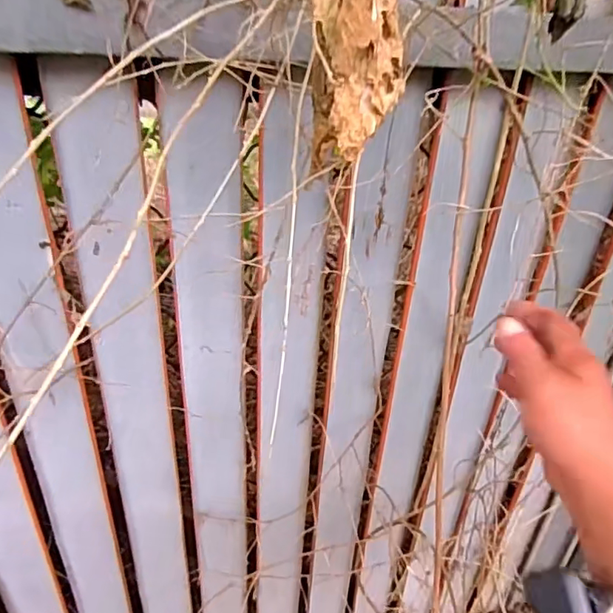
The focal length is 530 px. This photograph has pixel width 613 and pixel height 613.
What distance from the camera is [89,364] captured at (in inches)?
25.50

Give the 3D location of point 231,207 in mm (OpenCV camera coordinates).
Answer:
(-85, -107, 610)

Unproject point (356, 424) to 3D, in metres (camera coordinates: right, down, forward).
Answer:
(0.073, 0.181, 0.782)

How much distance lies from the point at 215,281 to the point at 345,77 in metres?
0.39

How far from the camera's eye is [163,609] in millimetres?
928

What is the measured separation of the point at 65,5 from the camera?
0.45 metres

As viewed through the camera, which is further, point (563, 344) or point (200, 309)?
point (200, 309)

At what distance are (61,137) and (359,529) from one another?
0.77 meters

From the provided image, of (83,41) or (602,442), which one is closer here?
(602,442)

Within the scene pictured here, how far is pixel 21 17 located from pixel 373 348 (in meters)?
0.52

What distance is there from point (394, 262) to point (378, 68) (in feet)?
1.31

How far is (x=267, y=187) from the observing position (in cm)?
59.2

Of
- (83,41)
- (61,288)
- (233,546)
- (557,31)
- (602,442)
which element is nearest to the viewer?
(602,442)

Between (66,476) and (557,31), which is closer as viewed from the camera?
(557,31)

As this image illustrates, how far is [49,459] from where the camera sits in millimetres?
707

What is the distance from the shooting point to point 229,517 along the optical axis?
0.81 meters

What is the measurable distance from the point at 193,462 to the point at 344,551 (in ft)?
1.25

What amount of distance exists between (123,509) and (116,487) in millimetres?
49

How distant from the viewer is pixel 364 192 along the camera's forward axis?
580 mm

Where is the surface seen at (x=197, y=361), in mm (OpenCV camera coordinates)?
(-141, 75, 678)

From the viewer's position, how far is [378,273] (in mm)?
691

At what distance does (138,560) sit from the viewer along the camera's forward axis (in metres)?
0.83

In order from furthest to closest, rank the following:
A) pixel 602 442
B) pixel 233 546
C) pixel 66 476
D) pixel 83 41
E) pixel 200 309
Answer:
pixel 233 546 → pixel 66 476 → pixel 200 309 → pixel 83 41 → pixel 602 442
